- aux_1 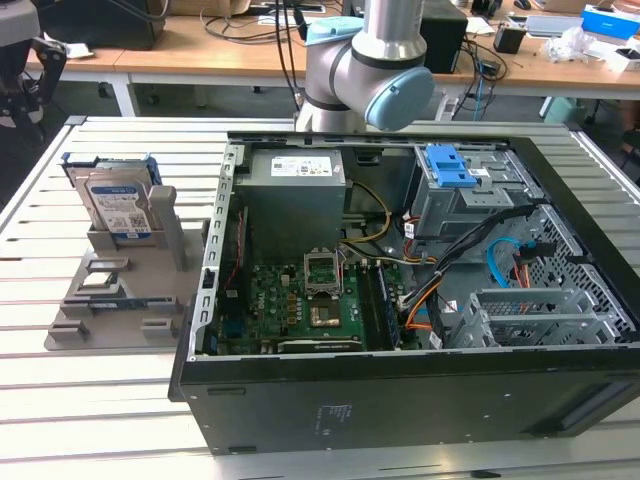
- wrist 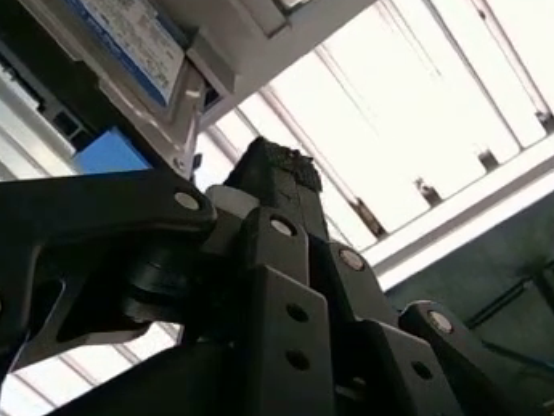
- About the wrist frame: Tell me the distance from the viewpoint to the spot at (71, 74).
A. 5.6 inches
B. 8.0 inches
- B
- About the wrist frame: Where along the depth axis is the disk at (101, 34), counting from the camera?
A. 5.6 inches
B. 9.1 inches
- B
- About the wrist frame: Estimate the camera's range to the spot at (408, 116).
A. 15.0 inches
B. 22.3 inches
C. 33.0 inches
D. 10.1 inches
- A
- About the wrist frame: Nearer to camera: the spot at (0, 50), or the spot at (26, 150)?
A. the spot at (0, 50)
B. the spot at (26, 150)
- A
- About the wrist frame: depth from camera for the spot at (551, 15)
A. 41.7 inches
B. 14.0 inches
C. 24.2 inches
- B
